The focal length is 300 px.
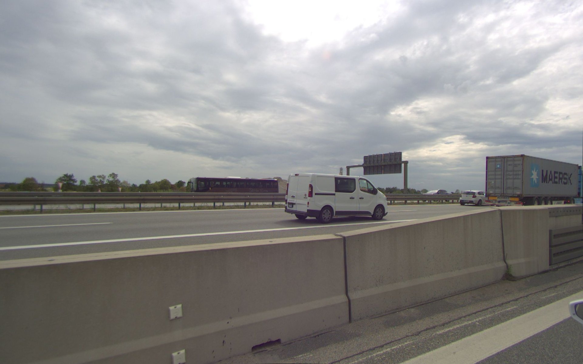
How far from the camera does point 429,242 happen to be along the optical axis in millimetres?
4130

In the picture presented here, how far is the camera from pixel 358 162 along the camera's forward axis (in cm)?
6777

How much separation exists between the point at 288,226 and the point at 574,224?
7.34 m

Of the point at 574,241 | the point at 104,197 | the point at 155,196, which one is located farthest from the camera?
the point at 155,196

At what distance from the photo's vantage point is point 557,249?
20.2 feet

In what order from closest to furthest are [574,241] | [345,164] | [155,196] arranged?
[574,241] < [155,196] < [345,164]

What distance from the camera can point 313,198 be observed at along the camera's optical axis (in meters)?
11.6

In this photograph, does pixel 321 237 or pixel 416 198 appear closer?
pixel 321 237

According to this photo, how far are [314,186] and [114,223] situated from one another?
7469mm

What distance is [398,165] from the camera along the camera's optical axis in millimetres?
59698

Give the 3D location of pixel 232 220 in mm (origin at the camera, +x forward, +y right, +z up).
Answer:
(11346, -2311, -1334)

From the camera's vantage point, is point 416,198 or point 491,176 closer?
point 491,176

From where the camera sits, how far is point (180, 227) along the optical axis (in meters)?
9.61

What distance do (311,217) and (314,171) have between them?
2464 millimetres

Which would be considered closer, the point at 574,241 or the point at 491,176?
the point at 574,241

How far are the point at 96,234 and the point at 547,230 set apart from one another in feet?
34.4

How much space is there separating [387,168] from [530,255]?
5852cm

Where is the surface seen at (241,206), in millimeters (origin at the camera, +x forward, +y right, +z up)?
(18500, -3237, -1316)

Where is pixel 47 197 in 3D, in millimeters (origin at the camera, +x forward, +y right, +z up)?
(13483, -11117, -555)

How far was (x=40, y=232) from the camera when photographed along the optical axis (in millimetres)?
8273

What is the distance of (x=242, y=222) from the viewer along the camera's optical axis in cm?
1097

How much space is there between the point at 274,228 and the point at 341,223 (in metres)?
2.87

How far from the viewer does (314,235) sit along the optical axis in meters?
8.64
